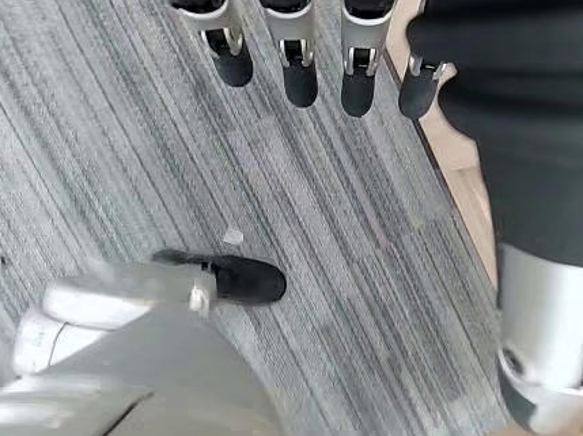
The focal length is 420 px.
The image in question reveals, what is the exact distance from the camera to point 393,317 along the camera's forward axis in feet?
2.152

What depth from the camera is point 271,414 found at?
20.8cm

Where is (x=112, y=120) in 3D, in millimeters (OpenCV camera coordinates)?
(-239, -132, 595)

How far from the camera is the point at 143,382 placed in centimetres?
19.9

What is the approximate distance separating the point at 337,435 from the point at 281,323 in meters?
0.194

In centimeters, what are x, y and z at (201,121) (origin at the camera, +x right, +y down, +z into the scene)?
(-12.5, -13.7, 61.0)

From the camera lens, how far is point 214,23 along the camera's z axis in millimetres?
142

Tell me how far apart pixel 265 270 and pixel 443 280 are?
0.947 feet

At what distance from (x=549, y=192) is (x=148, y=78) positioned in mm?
617

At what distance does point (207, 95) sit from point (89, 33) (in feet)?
0.547

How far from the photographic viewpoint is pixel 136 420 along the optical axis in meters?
0.166

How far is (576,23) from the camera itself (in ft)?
0.155

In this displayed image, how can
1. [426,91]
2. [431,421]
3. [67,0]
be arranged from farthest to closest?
1. [431,421]
2. [67,0]
3. [426,91]

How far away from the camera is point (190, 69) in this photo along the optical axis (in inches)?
23.88

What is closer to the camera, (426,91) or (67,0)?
(426,91)

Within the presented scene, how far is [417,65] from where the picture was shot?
0.468ft

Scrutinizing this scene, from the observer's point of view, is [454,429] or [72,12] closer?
[72,12]

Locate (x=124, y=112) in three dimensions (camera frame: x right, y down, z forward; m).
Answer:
(-0.224, -0.144, 0.597)

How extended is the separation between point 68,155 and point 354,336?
1.553 feet

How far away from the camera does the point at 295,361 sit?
0.635 metres

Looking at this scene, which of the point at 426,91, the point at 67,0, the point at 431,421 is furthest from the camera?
the point at 431,421

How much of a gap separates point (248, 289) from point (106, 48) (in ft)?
1.237
